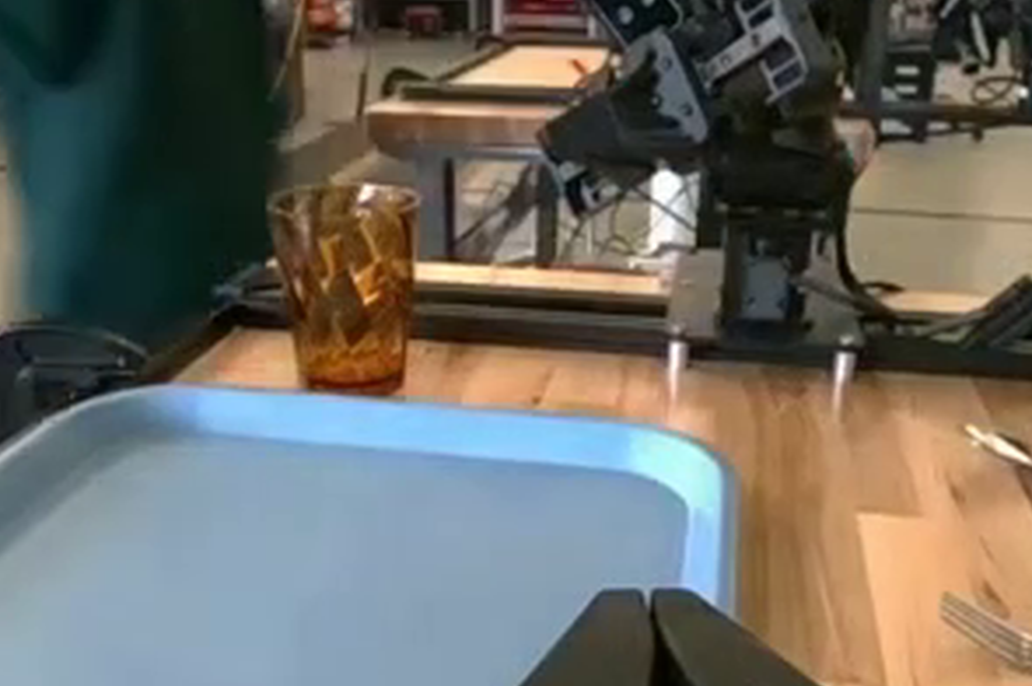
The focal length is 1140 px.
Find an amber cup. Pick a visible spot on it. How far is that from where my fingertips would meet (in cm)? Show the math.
Where the fingertips would meet: at (658, 646), depth ≈ 11.0 cm
Amber cup: at (341, 222), depth ≈ 67.3 cm
Forward = object depth - fingertip depth = 67.3 - 11.0 = 56.3 cm
Right of the fingertips ≈ -13.6 cm
Down from the fingertips ≈ -15.3 cm
Straight-line distance = √(forward² + right² + down²) = √(56.3² + (-13.6)² + (-15.3)²) = 59.9 cm
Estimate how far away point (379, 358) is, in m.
0.709
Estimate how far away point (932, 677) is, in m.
0.439
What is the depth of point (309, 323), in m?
0.697
